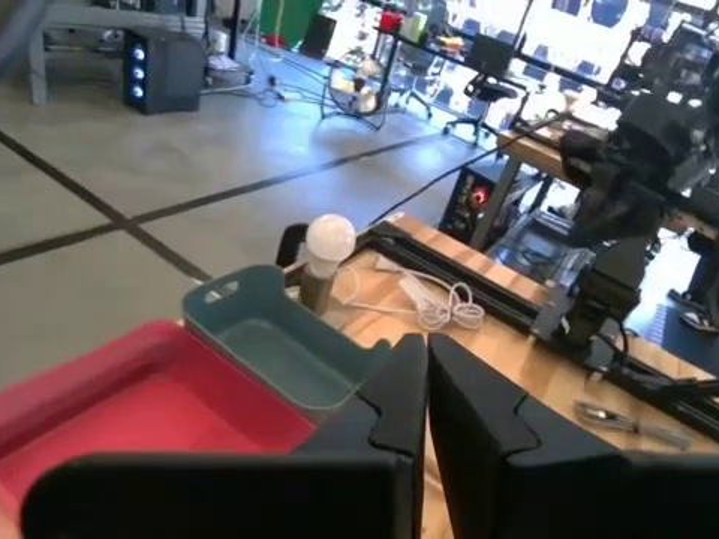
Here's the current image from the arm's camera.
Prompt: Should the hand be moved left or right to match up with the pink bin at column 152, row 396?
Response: left

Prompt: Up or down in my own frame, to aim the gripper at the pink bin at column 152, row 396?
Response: down

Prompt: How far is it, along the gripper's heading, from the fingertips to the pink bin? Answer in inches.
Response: 12.0

